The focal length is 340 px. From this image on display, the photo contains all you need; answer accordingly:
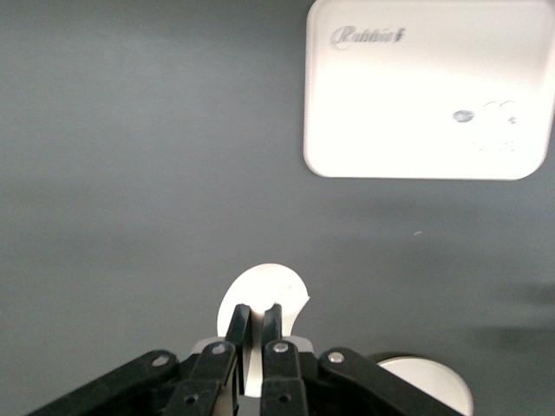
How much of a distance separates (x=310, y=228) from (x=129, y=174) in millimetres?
261

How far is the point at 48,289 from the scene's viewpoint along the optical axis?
50.9cm

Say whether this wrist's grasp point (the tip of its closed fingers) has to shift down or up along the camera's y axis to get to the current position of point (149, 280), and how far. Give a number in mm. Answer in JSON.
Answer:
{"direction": "down", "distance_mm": 40}

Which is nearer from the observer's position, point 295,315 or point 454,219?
point 295,315

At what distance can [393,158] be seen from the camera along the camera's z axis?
44.0 centimetres

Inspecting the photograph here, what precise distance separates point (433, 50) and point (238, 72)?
0.243 meters

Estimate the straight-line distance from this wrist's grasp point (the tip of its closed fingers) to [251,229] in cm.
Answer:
31.5

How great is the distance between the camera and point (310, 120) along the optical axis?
43.2 centimetres

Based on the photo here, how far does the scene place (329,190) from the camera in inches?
18.06

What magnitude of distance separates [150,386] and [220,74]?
39.9 centimetres

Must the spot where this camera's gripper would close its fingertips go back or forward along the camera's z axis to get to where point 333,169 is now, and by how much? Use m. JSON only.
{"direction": "forward", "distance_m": 0.281}

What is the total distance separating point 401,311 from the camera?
49.9cm

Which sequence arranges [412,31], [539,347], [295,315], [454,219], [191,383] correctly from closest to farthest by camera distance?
[191,383] < [295,315] < [412,31] < [454,219] < [539,347]

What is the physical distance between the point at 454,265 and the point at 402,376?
0.193 metres

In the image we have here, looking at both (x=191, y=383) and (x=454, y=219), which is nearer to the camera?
(x=191, y=383)

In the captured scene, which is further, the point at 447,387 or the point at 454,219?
the point at 447,387

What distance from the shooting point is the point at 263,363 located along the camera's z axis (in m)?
0.113

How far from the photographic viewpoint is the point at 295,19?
0.409 meters

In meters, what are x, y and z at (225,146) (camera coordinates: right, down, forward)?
(-0.072, -0.087, 0.449)

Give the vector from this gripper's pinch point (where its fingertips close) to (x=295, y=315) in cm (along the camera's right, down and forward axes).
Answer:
(1.9, -0.4, 2.5)

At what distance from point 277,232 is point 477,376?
392 mm

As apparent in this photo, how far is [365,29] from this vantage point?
15.97 inches

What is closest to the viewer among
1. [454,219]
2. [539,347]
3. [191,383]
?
[191,383]

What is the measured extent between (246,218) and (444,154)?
27.7 centimetres

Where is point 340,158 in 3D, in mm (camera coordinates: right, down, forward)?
(79, -70, 442)

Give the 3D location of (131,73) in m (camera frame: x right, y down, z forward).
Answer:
(-0.192, -0.179, 0.430)

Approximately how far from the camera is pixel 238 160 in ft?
1.486
